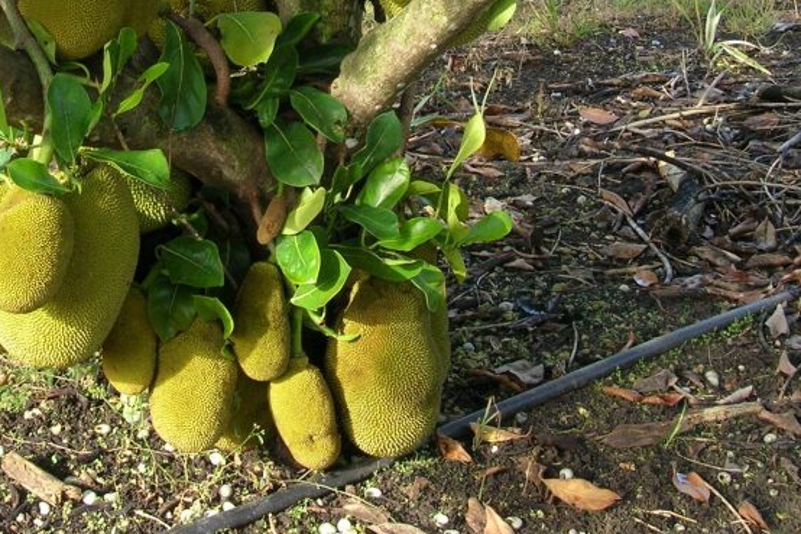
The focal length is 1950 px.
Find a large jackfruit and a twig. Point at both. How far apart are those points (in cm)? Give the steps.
Large jackfruit: pixel (81, 280), depth ≈ 358.2 cm
Twig: pixel (12, 16), depth ≈ 363.8 cm
Difference in the image plane ≈ 50.2 cm
Depth difference = 363.8 − 358.2 = 5.6 cm
Total distance = √(difference in the image plane² + depth difference²) = √(50.2² + 5.6²) = 50.5 cm
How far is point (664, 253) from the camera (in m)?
4.80
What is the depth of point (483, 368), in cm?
434.1
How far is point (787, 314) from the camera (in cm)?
451.4
